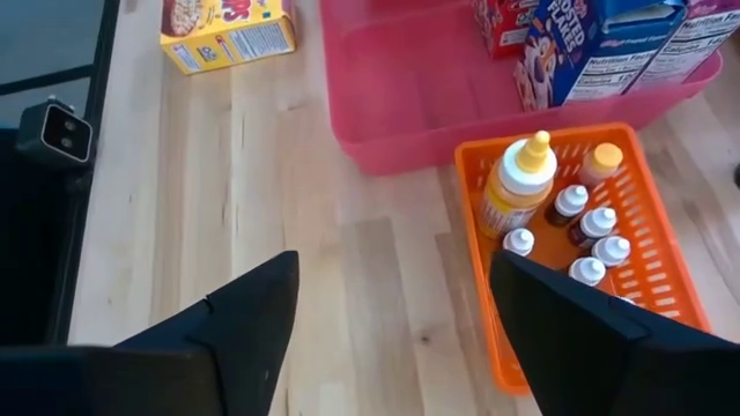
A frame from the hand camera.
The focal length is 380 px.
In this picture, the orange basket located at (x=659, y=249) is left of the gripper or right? right
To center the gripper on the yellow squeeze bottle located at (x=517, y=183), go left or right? right
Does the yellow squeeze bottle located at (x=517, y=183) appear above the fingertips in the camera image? yes
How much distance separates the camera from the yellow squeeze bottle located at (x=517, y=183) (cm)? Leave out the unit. 19.5
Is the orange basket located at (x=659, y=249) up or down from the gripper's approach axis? down
